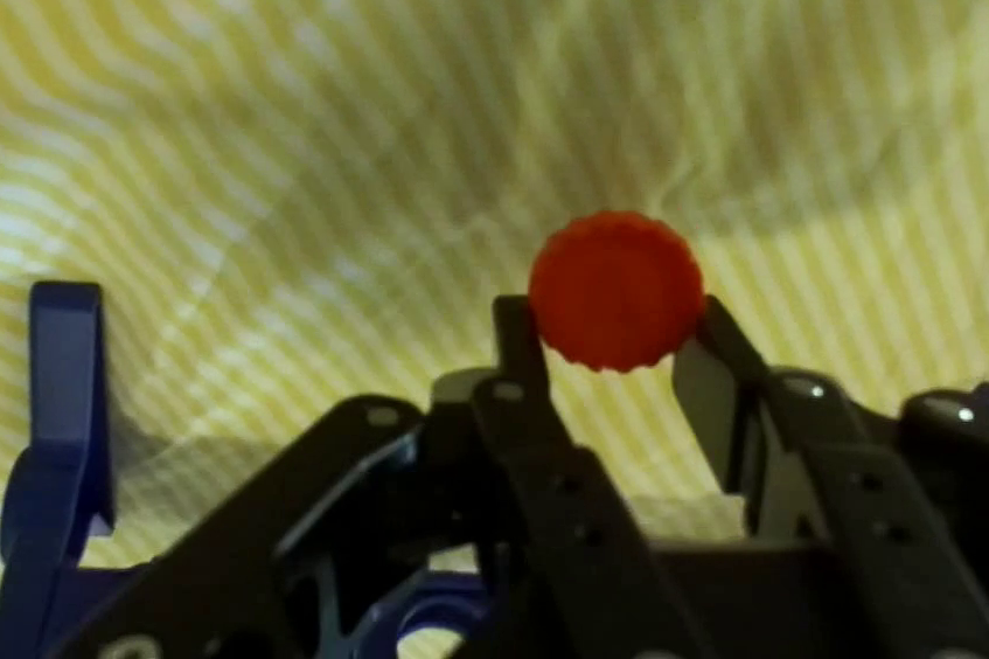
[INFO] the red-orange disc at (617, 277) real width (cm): 3.0
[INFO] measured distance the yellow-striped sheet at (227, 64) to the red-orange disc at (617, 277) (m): 0.082
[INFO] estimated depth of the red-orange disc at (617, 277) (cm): 15.0
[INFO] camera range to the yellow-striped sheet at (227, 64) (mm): 161
